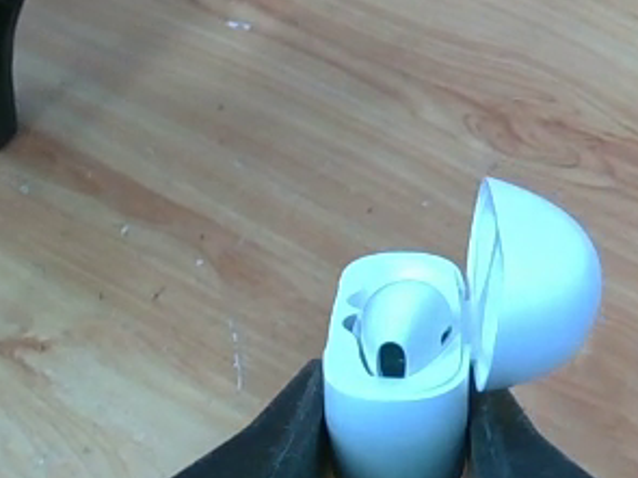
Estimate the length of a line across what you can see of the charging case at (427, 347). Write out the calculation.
Real size ≈ 4.6 cm
Endpoints: (334, 454), (553, 206)
Size in pixels = √((553 − 334)² + (454 − 206)²) = 331 px
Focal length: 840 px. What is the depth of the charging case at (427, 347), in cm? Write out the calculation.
Distance from the camera = focal length × real size / size in pixels = 840 × 4.6 / 331 = 11.7 cm
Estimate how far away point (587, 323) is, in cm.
11.7
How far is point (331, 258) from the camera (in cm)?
29.2
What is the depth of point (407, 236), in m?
0.298
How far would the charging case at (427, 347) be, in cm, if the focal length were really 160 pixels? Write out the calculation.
Distance from the camera = focal length × real size / size in pixels = 160 × 4.6 / 331 = 2.2 cm
